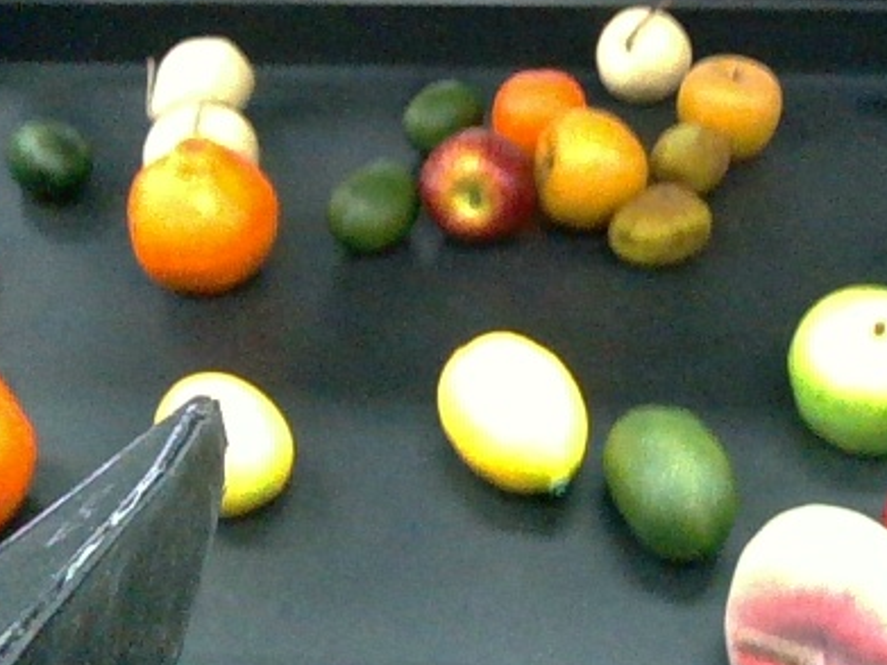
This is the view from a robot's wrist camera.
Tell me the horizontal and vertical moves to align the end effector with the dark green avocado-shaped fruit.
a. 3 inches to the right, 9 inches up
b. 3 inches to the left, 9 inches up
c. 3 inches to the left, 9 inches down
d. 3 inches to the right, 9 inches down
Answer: d. 3 inches to the right, 9 inches down
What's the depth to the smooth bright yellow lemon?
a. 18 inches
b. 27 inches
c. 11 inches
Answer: a. 18 inches
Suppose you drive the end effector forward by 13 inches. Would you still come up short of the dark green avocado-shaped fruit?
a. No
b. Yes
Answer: a. No
